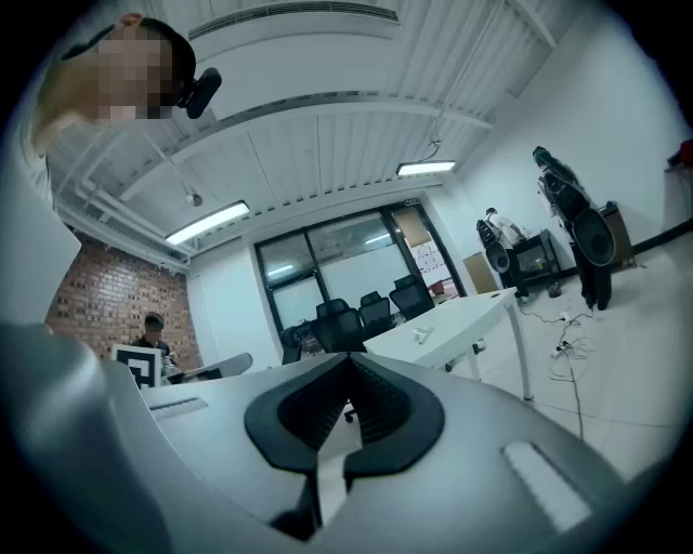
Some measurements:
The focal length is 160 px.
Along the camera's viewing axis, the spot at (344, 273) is 2667 mm out.
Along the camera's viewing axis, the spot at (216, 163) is 1260 mm out.
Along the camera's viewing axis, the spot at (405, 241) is 2918 mm out.
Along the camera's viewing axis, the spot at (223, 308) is 2036 mm out.
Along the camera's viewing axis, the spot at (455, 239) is 2716 mm out.
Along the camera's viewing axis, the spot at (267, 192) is 1975 mm out.
